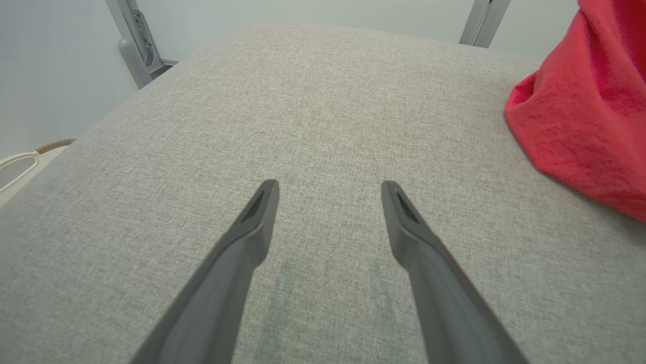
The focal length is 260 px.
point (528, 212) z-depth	162 mm.
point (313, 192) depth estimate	169 mm.
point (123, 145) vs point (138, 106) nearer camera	Point (123, 145).
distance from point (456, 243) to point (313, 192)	91 mm.
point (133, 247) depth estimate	147 mm.
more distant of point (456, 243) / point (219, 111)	Point (219, 111).
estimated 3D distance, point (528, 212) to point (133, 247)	242 mm.
